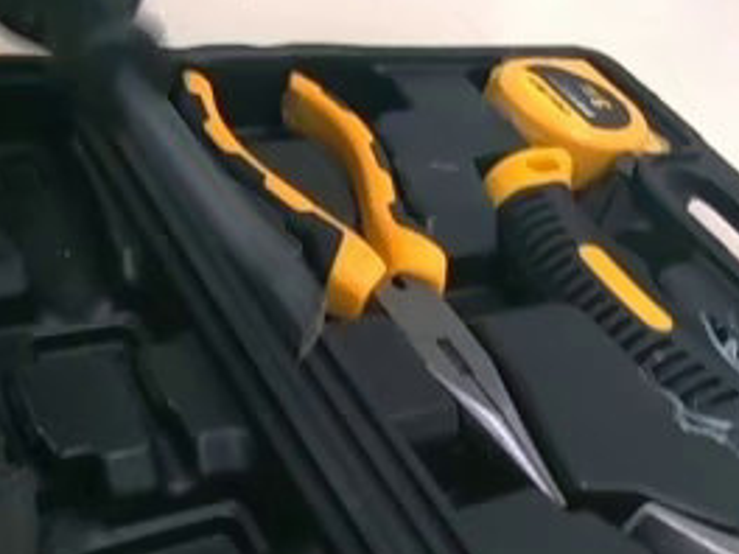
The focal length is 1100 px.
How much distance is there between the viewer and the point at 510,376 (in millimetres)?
254

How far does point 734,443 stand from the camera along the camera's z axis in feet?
0.83

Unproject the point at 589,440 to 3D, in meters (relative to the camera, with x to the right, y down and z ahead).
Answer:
(0.048, 0.036, 0.241)

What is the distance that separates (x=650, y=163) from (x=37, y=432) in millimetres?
210

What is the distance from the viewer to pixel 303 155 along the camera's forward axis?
30.6 centimetres

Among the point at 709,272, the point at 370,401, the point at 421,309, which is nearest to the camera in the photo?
the point at 370,401

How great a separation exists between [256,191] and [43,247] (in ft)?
0.18

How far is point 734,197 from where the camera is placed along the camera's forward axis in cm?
34.6

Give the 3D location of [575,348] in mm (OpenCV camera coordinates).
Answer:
(49, 17, 264)

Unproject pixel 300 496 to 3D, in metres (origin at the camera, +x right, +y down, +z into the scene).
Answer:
(-0.013, 0.042, 0.209)

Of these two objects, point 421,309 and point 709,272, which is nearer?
point 421,309

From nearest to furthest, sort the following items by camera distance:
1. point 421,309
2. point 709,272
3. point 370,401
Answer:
point 370,401 < point 421,309 < point 709,272

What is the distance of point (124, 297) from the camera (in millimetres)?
249

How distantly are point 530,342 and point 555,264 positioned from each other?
1.50 inches

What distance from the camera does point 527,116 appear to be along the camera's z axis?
1.123ft

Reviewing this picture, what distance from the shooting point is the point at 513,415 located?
0.24m

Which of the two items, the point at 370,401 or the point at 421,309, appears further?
the point at 421,309

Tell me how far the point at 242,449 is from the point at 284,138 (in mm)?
129

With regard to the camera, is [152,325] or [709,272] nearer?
[152,325]

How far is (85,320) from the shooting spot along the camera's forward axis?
0.790ft

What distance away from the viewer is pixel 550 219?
0.30m

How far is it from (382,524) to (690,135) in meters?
0.21
